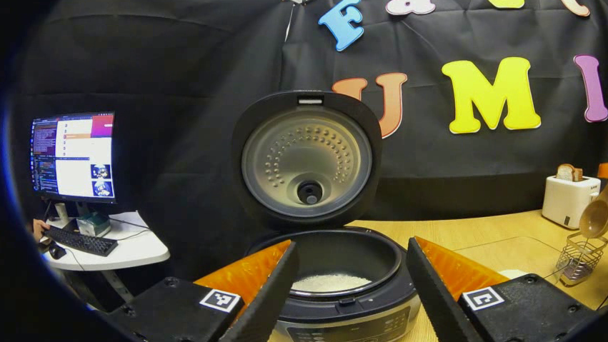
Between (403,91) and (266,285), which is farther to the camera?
(403,91)

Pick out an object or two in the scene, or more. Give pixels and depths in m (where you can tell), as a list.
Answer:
- wire chopstick holder (580, 257)
- monitor (73, 156)
- rice cooker (337, 316): 0.161 m
- white toaster (569, 198)
- wooden spoon (598, 213)
- wooden table (487, 238): 0.456 m

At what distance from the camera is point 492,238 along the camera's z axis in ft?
1.450

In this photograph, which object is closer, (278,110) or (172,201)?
(278,110)

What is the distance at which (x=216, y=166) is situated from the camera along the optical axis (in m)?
0.915

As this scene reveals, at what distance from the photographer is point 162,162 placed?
2.602ft

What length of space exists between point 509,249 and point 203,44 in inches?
52.25

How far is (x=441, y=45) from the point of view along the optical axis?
573 millimetres

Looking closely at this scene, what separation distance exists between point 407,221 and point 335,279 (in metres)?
0.489

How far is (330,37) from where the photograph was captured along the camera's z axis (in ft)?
2.855

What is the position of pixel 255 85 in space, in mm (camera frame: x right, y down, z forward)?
(-239, -430, 956)

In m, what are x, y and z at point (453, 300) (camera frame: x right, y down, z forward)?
(0.055, 0.063, 0.064)

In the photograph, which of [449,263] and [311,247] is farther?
[311,247]

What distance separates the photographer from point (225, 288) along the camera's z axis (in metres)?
0.092

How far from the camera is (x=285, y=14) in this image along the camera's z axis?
0.960 meters

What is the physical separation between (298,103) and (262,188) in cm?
15.6

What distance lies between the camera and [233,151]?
11.61 inches

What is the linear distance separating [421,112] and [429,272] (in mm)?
732
